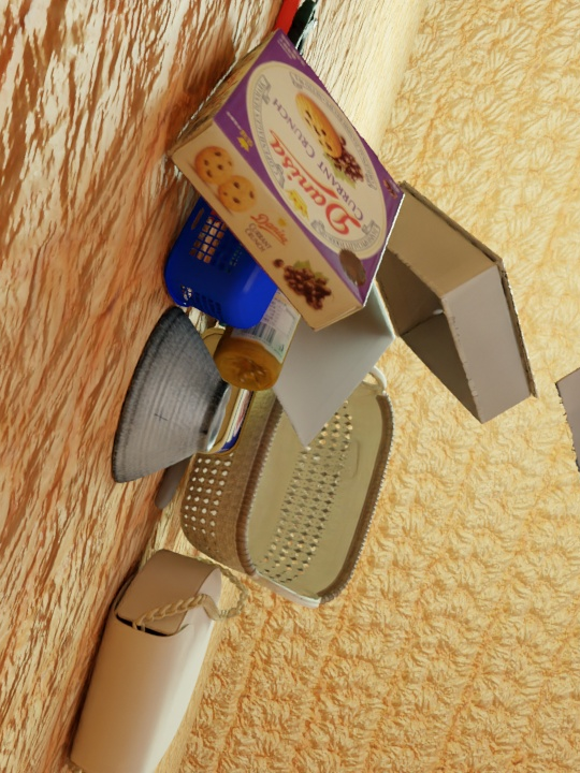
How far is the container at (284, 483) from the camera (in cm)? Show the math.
Endpoints: (273, 393), (273, 592)
Real span ~ 20.2 cm
Span in pixels = 592 - 393 = 199 px
Focal length ~ 990 px
Depth = focal length * real span / span in pixels = 990 * 20.2 / 199 = 100.5 cm
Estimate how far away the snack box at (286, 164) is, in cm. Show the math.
Endpoints: (213, 91), (372, 288)
Real span ~ 16.0 cm
Span in pixels = sqrt((372 - 213)**2 + (288 - 91)**2) = 253 px
Depth = focal length * real span / span in pixels = 990 * 16.0 / 253 = 62.6 cm
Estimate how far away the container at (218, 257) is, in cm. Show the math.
Endpoints: (181, 229), (259, 323)
Real span ~ 8.5 cm
Span in pixels = sqrt((259 - 181)**2 + (323 - 229)**2) = 122 px
Depth = focal length * real span / span in pixels = 990 * 8.5 / 122 = 69.0 cm
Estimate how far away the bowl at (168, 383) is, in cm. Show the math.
Endpoints: (179, 308), (118, 482)
Real span ~ 13.6 cm
Span in pixels = sqrt((179 - 118)**2 + (482 - 308)**2) = 184 px
Depth = focal length * real span / span in pixels = 990 * 13.6 / 184 = 73.2 cm
